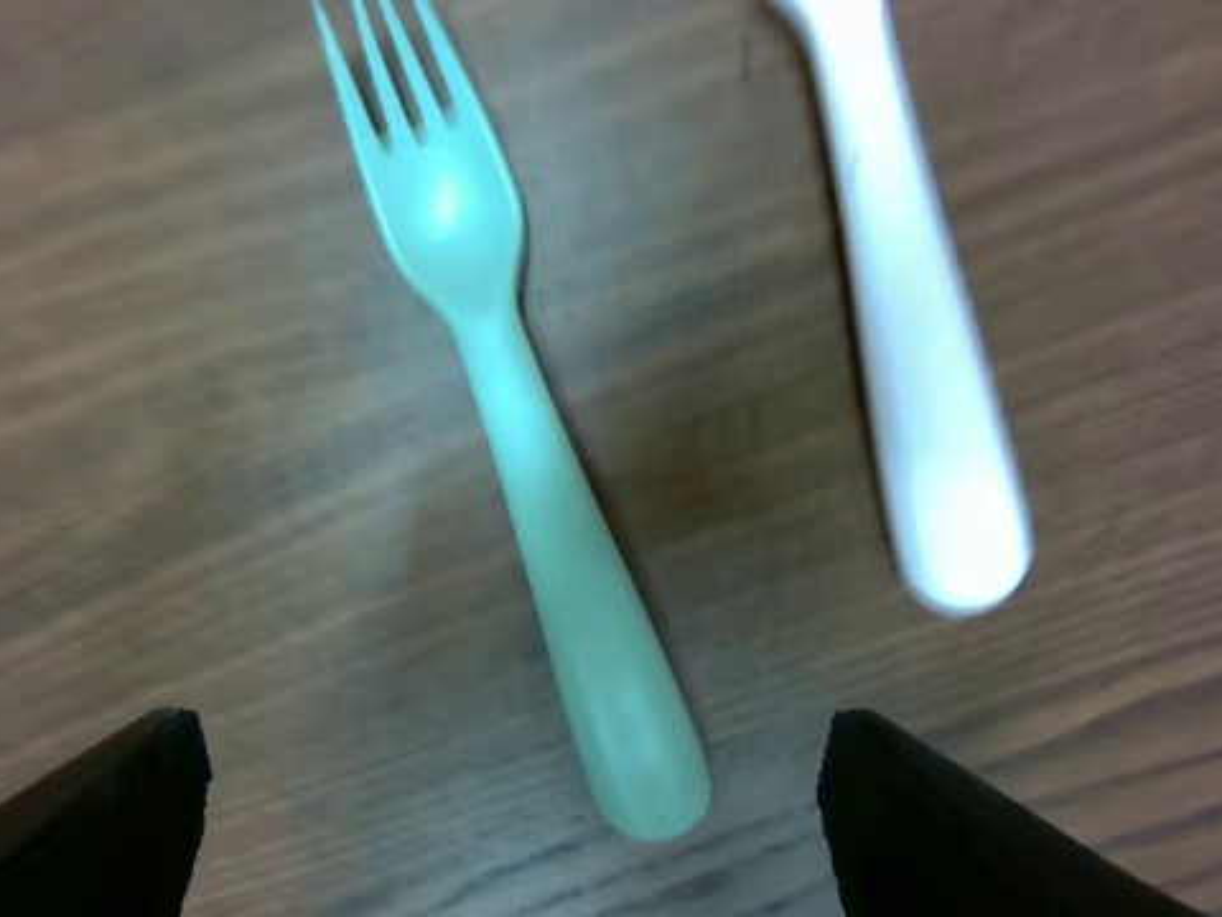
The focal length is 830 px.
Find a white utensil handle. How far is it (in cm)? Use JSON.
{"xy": [925, 383], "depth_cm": 14.1}
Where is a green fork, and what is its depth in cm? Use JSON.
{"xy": [523, 436], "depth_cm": 14.9}
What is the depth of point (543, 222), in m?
0.15
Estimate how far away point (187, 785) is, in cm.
9.1
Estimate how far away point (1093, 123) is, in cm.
13.9
